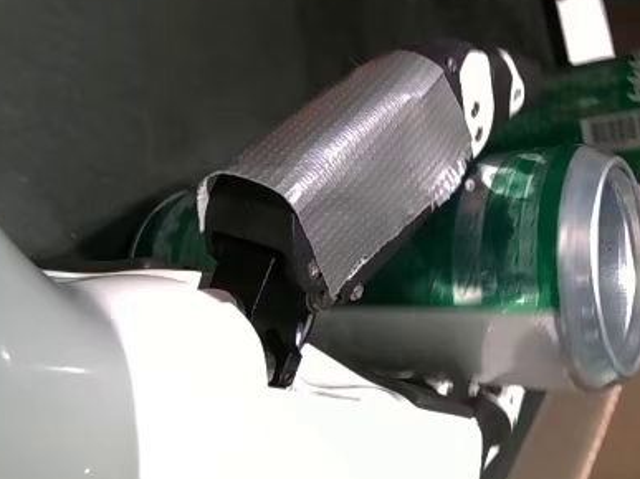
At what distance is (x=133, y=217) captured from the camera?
191 millimetres

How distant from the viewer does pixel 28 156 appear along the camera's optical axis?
169mm

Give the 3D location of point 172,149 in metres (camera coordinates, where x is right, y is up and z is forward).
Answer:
(-0.044, 0.028, 0.202)

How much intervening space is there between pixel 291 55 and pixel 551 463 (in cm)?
17.2

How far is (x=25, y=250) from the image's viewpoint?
0.17 metres

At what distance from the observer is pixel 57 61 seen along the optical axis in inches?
6.93

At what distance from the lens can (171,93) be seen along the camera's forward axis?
20.3 centimetres

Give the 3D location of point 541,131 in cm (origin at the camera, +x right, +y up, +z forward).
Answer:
(8.5, 4.1, 23.8)

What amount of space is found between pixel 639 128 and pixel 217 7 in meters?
0.15

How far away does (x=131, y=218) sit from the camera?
19.0cm

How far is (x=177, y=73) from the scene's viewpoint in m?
0.21

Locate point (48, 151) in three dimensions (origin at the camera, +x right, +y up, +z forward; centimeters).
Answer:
(-6.8, 2.3, 17.3)

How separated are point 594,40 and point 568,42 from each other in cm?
8.8

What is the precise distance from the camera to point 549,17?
18.77 inches

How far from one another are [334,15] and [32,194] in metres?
0.15

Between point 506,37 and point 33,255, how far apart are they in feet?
1.13

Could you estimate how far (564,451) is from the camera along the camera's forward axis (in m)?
0.21
